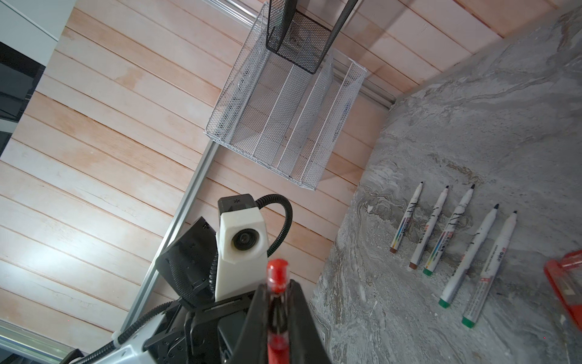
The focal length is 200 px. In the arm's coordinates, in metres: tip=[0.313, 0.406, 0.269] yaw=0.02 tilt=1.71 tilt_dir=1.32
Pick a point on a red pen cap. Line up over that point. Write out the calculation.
Red pen cap: pixel (277, 277)
Going straight down, the gripper lands: below the image
Offset right in the image ≈ 0.012 m
Offset up in the image ≈ -0.007 m (as if seen from straight overhead; perspective puts the point's pixel above the landing spot)
Image right, in the arm's axes = (cos(yaw), sin(yaw)) = (cos(0.02), sin(0.02)) = (1.000, 0.020)
Image up, in the arm's axes = (-sin(yaw), cos(yaw)) = (-0.020, 1.000)
Move = offset right × image right + offset up × image up = 0.012 × (1.000, 0.020) + (-0.007) × (-0.020, 1.000) = (0.012, -0.007) m
Goal = tip + move = (0.313, 0.406) + (0.012, -0.007) = (0.325, 0.399) m
Length of the move = √(0.012² + (-0.007)²) = 0.014 m
Already lined up (within 0.02 m)? 0.014 < 0.02, so yes
